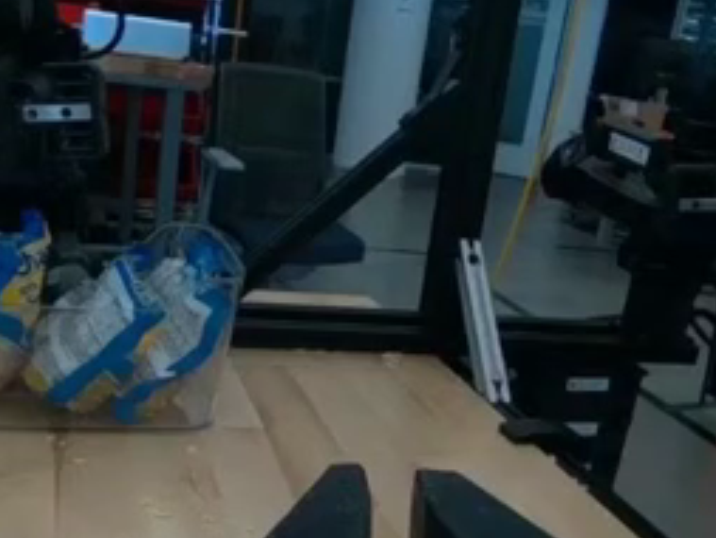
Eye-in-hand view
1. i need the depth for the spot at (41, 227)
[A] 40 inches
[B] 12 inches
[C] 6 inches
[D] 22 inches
D
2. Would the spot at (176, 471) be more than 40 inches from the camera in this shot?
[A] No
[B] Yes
A
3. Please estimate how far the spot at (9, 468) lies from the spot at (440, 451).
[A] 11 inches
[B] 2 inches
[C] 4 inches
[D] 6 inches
A
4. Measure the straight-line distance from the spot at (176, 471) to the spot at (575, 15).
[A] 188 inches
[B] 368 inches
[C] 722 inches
A
